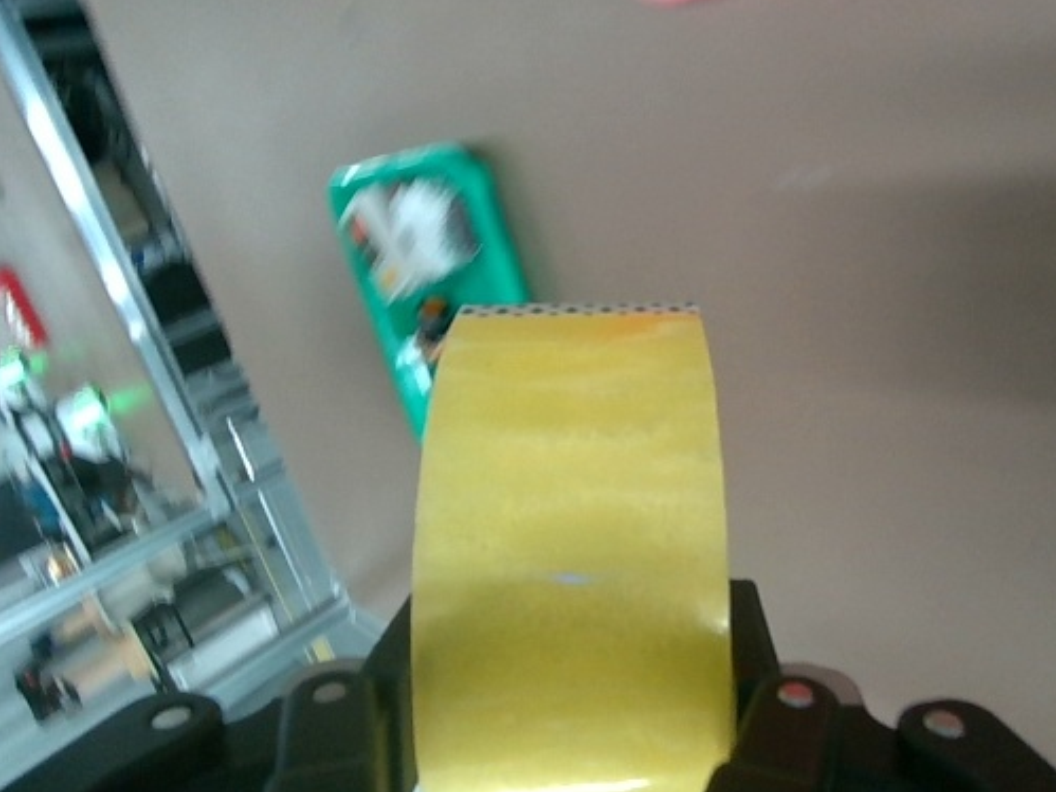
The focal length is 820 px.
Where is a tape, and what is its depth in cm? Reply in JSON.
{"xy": [572, 704], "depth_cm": 12.2}
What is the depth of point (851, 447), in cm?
55.6
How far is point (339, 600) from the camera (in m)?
1.536
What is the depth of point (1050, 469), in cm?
46.4
